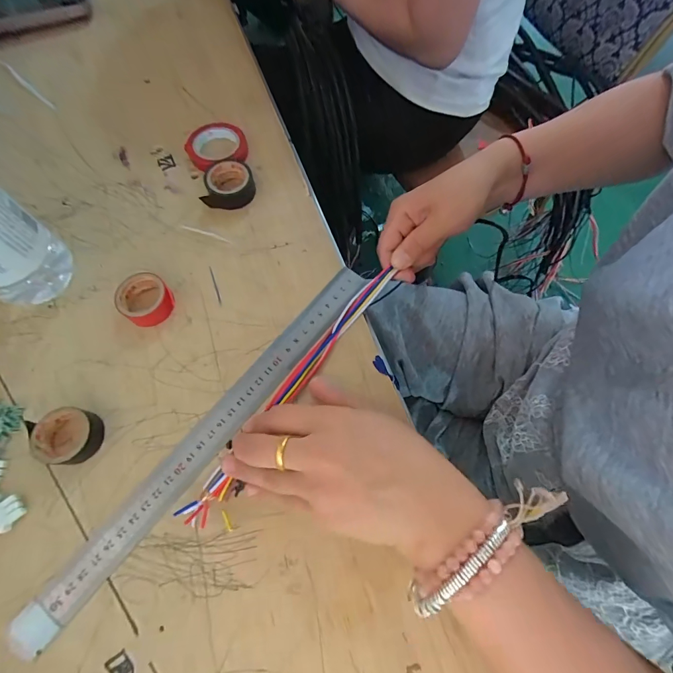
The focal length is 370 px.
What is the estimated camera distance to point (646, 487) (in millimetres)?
183

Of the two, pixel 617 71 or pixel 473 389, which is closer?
pixel 473 389

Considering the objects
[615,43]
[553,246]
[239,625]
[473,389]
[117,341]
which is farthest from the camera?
[553,246]

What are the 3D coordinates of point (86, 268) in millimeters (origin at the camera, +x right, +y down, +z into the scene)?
(-209, -57, 308)

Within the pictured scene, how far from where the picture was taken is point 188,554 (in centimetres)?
23.4

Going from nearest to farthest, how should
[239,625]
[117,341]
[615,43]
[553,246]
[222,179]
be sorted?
[239,625] → [117,341] → [222,179] → [615,43] → [553,246]

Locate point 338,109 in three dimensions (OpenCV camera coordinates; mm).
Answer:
(4, -404, 656)

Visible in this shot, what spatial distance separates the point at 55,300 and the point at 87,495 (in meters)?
0.156

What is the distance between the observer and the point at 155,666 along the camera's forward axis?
0.213 meters

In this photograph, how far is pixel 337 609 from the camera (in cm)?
22.4

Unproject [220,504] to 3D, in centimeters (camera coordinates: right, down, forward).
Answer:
(-7.6, 11.1, 24.3)

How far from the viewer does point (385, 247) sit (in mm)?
317

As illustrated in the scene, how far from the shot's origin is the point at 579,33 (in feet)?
2.454

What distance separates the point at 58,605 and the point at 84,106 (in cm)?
43.4

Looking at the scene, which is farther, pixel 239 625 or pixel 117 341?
pixel 117 341

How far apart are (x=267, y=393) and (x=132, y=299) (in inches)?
5.37

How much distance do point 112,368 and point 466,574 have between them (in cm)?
26.8

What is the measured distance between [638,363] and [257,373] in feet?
0.809

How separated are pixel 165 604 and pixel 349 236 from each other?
0.735 metres

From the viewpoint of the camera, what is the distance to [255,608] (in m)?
0.223

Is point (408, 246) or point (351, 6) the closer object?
point (408, 246)

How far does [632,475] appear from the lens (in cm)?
19.3

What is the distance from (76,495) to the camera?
244 millimetres
